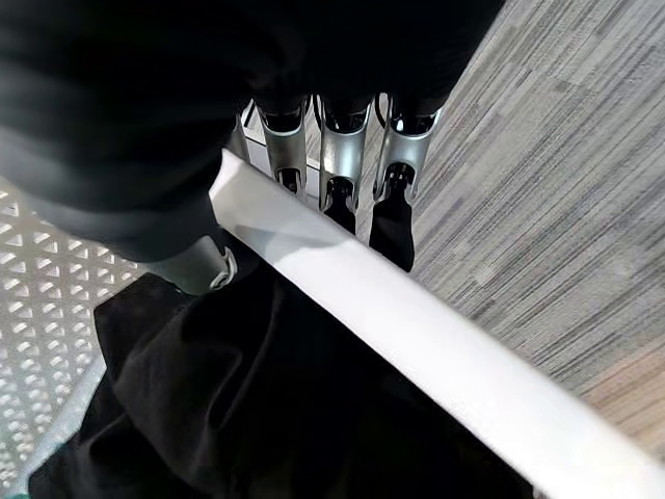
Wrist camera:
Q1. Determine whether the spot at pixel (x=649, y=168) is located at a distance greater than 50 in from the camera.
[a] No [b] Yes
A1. a

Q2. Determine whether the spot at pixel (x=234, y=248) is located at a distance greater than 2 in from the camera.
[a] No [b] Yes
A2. b

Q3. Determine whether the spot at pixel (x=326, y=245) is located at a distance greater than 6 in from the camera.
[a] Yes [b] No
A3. b

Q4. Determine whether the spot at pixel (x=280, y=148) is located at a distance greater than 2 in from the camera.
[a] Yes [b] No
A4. a

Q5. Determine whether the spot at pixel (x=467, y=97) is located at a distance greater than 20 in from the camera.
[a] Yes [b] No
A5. a

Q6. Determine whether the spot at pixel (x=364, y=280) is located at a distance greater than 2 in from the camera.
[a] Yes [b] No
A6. a

